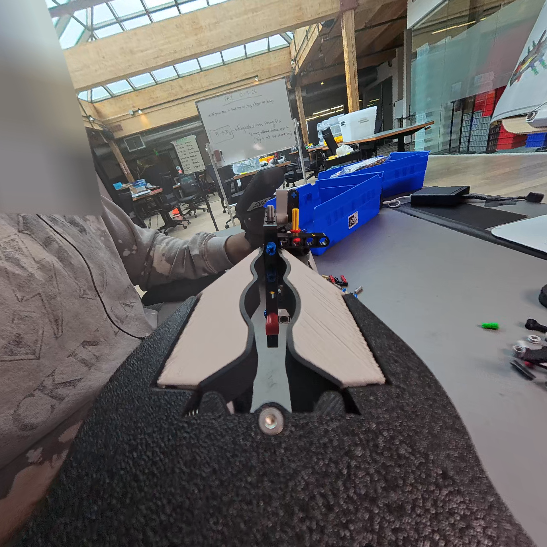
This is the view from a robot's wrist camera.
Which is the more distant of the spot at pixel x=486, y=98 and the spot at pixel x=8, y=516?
the spot at pixel x=486, y=98

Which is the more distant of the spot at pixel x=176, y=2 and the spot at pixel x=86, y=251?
the spot at pixel x=176, y=2

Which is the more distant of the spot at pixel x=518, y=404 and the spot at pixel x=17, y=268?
the spot at pixel x=17, y=268

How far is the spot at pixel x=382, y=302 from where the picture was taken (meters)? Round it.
0.30m

